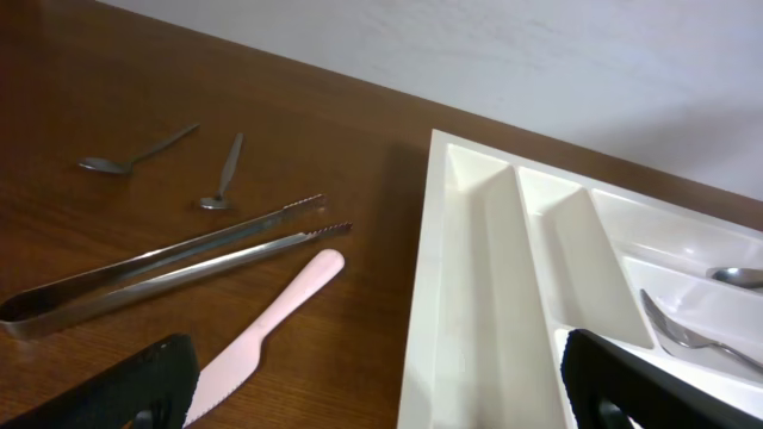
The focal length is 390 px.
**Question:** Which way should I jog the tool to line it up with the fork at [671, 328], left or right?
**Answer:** right

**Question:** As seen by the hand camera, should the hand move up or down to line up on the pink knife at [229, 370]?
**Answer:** down

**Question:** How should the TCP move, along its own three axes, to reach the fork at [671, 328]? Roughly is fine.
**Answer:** right by 259 millimeters, down by 170 millimeters, forward by 194 millimeters

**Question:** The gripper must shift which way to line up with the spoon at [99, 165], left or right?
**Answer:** left

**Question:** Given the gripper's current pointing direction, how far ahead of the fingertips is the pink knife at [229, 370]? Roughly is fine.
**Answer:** 90 millimeters

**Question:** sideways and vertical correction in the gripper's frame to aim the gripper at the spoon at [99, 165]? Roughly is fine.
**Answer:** left by 237 millimeters, down by 31 millimeters

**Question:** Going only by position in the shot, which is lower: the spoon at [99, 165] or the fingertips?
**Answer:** the fingertips

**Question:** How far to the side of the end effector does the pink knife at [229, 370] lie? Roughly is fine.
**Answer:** left by 88 millimeters

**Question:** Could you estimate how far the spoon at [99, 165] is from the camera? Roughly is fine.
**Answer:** 320 millimeters

